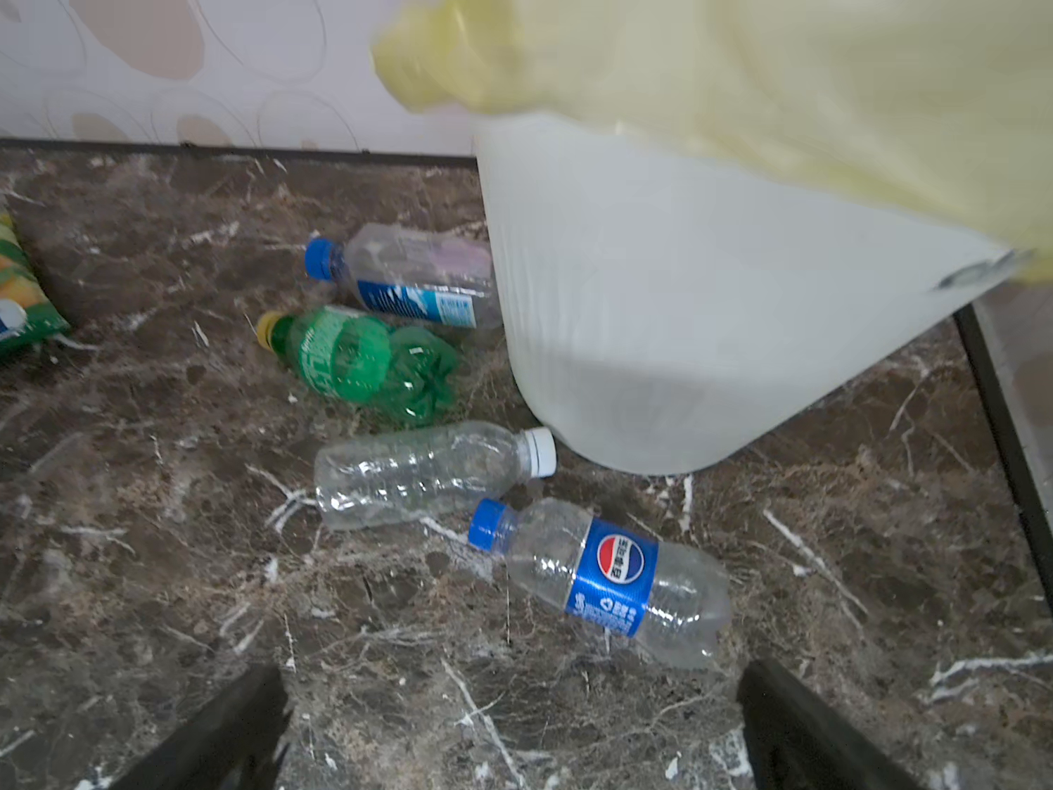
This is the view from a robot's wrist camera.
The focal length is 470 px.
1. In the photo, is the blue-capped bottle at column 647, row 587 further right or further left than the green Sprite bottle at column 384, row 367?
right
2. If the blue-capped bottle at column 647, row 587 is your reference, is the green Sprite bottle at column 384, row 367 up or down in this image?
up
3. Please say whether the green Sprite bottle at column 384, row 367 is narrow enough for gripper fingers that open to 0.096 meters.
yes
